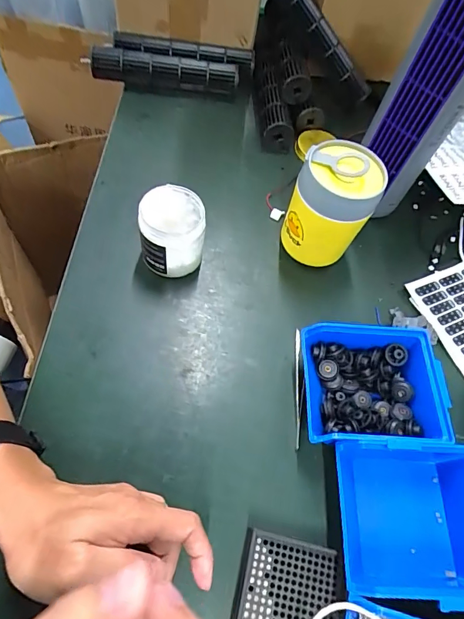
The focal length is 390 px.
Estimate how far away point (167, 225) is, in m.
0.423
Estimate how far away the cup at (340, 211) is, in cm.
46.9
